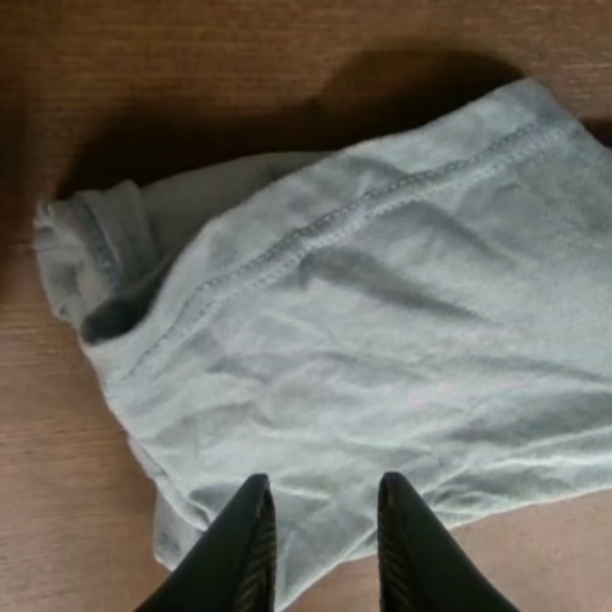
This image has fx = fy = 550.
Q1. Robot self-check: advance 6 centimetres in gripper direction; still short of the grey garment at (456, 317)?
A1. yes

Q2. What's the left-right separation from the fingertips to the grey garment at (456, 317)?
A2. Lining my fingers up with the grey garment at (456, 317) takes a sideways move of 45 millimetres to the right.

